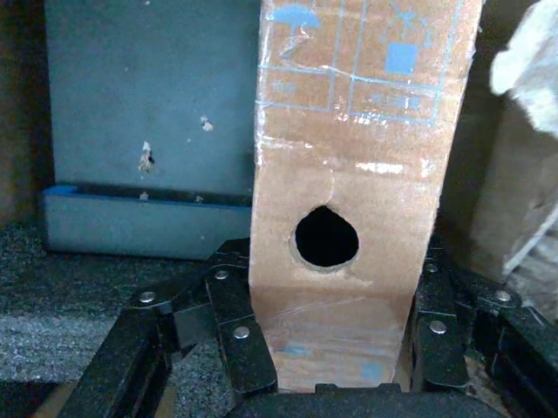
- What's the 3D distance the spot at pixel (404,116) to the spot at pixel (223,171)? Give it in mm.
- Straight line: 203 mm.
- I want to know how far the spot at pixel (433,367) is from the spot at pixel (57,274). Give it in mm.
- Estimated: 239 mm.
- Can you see whether the spot at pixel (433,367) or the spot at pixel (57,274) is farther from the camera?
- The farther one is the spot at pixel (57,274).
- Tell me the distance from the viewpoint to the spot at pixel (374,207). Give it in mm.
- The spot at pixel (374,207) sits about 99 mm away.
- Farther one, the spot at pixel (404,116) or the spot at pixel (23,194)?
- The spot at pixel (23,194) is farther.
- Could you estimate how far the spot at pixel (91,230) is from the camera? Give it in mm.
- 272 mm or so.
